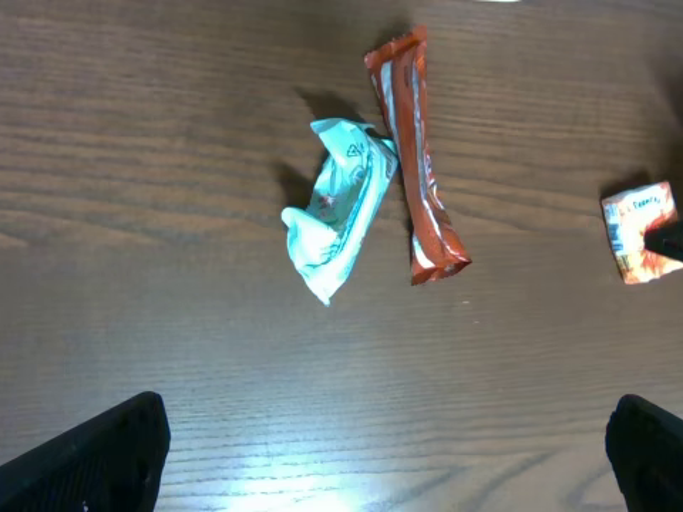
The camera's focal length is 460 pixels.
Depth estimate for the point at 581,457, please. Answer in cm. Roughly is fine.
around 37 cm
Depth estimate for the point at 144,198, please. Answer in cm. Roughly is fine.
around 31 cm
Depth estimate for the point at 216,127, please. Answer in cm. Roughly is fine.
around 32 cm
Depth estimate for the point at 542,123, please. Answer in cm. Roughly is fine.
around 37 cm
